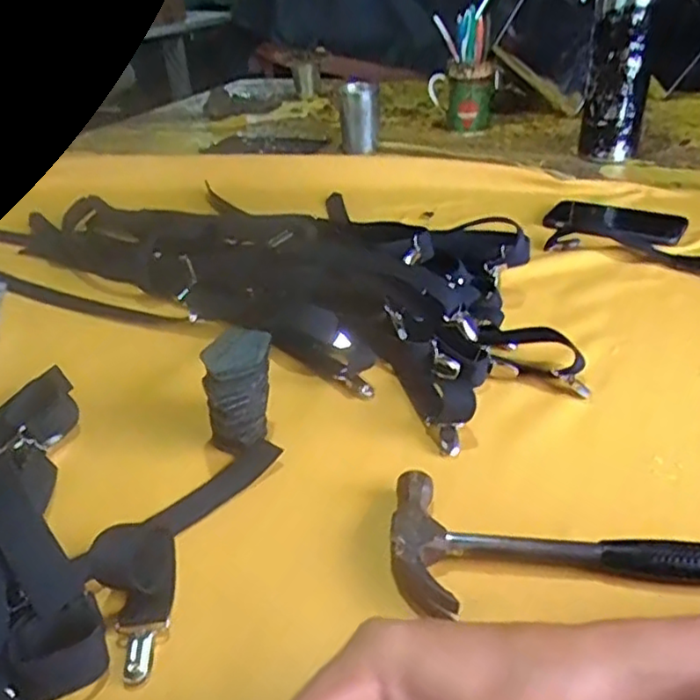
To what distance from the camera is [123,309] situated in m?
0.66

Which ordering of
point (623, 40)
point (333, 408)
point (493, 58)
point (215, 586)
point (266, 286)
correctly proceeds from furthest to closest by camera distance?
point (493, 58) → point (623, 40) → point (266, 286) → point (333, 408) → point (215, 586)

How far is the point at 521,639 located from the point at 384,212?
67.9 centimetres

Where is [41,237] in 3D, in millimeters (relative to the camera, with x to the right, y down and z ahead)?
(-394, -143, 838)

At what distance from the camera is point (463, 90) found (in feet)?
3.54

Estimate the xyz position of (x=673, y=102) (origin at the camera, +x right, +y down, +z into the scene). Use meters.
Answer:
(0.559, -0.428, 1.133)

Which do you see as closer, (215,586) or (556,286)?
(215,586)

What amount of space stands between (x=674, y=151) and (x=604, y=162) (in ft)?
0.40

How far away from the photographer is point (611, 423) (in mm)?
470

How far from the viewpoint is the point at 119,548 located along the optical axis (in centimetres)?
36.5

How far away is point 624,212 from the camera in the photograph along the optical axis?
791 millimetres

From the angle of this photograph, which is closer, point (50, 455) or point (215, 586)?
point (215, 586)

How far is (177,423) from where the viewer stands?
498mm

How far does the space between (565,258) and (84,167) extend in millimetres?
659

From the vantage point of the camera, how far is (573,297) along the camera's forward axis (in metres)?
0.62

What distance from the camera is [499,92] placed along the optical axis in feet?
3.91

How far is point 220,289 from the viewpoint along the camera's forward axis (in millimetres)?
646

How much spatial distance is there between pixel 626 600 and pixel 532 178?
606mm

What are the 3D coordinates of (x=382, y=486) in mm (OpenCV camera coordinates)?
(21, 90, 429)

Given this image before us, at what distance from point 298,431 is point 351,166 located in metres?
0.47

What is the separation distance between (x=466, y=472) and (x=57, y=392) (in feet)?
1.02

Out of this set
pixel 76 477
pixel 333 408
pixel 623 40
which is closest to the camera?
pixel 76 477
